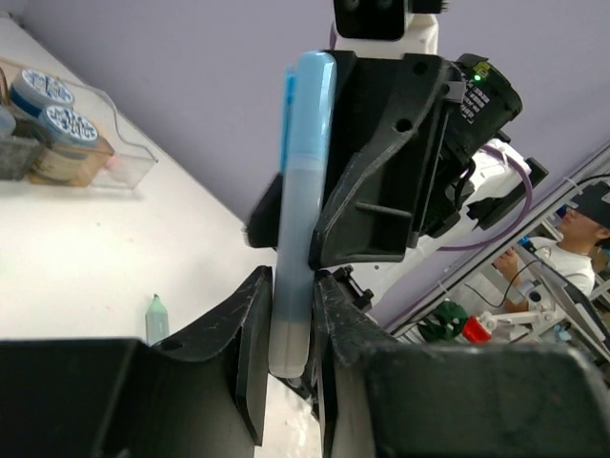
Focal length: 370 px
**Question:** depth of the spot at (445, 314)
(Unit: mm) Tell me briefly.
**Answer:** The spot at (445, 314) sits 1136 mm from the camera.

**Question:** In this image, is the spot at (130, 284) over 300 mm away from the camera? True or false?
**Answer:** True.

**Question:** Estimate the camera's range to the spot at (505, 340). (Unit: mm) Tell me briefly.
**Answer:** The camera sees the spot at (505, 340) at a depth of 1529 mm.

**Question:** Quick one: depth of the spot at (209, 115) (mm)? Tell me briefly.
**Answer:** Relative to the camera, the spot at (209, 115) sits at a depth of 771 mm.

**Question:** At what distance from the camera does the spot at (186, 413) appear (mm)? Tell me briefly.
**Answer:** The range from the camera to the spot at (186, 413) is 44 mm.

